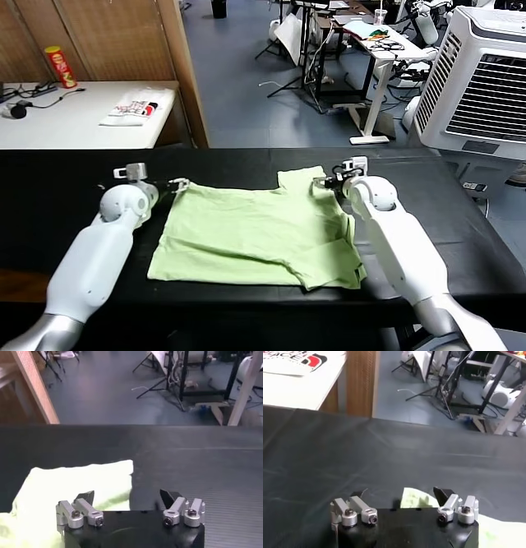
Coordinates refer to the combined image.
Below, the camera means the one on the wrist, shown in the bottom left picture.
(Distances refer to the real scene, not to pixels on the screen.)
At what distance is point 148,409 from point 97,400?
716 mm

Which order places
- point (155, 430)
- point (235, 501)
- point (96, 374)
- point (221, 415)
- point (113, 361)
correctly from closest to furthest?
point (235, 501) → point (155, 430) → point (221, 415) → point (96, 374) → point (113, 361)

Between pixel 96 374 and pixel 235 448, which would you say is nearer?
pixel 235 448

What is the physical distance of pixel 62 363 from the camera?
146.47 inches

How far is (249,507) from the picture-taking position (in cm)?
22.1

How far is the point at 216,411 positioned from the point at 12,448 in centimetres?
182.9

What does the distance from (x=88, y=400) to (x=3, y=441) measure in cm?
205.6

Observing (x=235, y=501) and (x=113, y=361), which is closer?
(x=235, y=501)

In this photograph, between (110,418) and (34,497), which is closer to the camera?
(34,497)

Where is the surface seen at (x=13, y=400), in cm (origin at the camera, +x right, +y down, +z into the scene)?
(-69.1, -28.6, 98.1)

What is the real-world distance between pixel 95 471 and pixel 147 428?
141 mm

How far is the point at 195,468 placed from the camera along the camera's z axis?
271mm

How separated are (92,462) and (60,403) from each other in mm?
2295

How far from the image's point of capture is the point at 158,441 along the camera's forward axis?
0.32m

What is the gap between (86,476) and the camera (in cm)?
26.9

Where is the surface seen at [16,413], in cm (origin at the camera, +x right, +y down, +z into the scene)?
(-73.7, -22.9, 108.1)

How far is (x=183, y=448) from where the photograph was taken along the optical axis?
305mm

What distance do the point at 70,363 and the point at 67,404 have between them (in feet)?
6.37

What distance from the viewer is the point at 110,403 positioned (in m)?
2.19

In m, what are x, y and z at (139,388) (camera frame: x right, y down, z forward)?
(0.105, -0.827, 2.426)

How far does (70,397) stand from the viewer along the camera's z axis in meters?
2.41

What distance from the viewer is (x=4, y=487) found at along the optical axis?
263mm

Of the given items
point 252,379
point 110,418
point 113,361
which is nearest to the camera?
point 252,379
